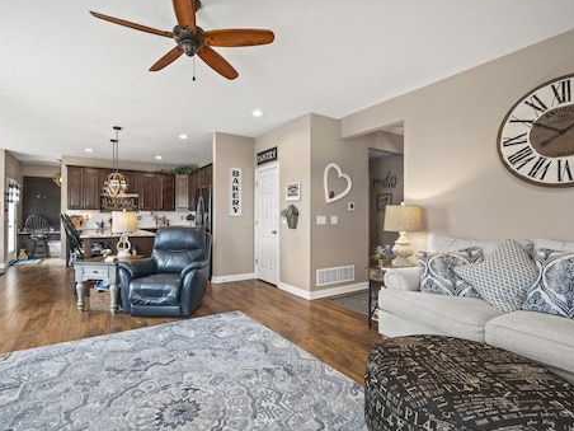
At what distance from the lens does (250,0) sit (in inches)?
82.4

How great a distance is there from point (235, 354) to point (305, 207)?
242cm

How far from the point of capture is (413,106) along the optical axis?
3.68m

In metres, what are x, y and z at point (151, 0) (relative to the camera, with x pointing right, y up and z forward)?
(-0.94, 1.49, 2.07)

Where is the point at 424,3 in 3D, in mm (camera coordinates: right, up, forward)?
(951, 1477, 2174)

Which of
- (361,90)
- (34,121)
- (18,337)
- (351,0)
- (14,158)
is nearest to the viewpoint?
(351,0)

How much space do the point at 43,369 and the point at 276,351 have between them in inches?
70.5

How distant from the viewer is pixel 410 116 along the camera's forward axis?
370 centimetres

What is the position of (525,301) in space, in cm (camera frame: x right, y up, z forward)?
(171, -62, 229)

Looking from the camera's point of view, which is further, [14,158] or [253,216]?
[14,158]

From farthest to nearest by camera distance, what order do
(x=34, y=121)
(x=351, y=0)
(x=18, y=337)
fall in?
1. (x=34, y=121)
2. (x=18, y=337)
3. (x=351, y=0)

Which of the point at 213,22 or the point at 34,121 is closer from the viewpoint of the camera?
the point at 213,22

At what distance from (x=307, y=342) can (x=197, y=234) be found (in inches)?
82.9

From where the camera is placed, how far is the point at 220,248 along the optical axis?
537cm

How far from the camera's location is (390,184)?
681 centimetres

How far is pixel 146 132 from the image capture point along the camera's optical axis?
5.38 meters

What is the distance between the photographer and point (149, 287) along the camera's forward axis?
3.41 m

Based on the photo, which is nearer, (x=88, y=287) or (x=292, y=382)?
(x=292, y=382)

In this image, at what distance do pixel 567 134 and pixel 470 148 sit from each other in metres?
0.72

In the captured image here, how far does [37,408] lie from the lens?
5.81ft

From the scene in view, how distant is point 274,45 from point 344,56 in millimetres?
676

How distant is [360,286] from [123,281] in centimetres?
339

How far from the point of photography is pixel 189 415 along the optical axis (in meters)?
1.77
